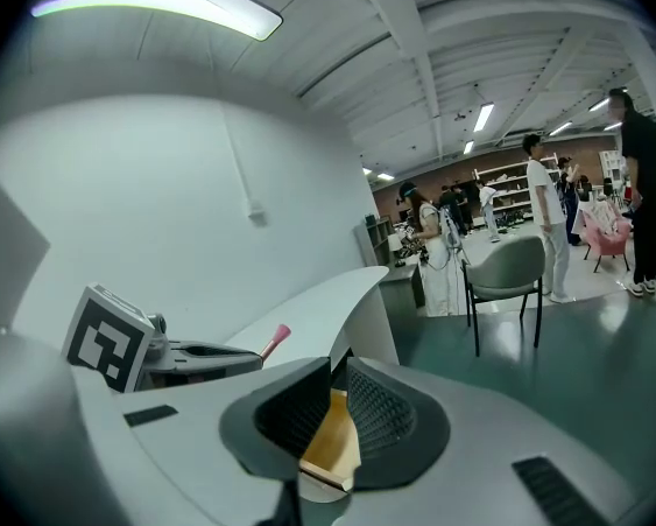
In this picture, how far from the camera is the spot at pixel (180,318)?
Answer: Seen from the camera, the spot at pixel (180,318) lies at a depth of 61.6 cm.
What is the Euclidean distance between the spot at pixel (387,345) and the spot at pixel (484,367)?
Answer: Between the spot at pixel (387,345) and the spot at pixel (484,367), the distance is 66.1 cm.
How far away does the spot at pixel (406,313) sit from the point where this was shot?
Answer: The estimated depth of the spot at pixel (406,313) from the camera is 171.0 cm.
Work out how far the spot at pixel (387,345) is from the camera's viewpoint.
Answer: The estimated depth of the spot at pixel (387,345) from the camera is 99.4 cm.
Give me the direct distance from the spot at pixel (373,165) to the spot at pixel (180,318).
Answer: Taking depth into account, the spot at pixel (373,165) and the spot at pixel (180,318) are 482.2 cm apart.
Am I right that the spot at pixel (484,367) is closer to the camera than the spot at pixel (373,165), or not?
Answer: yep
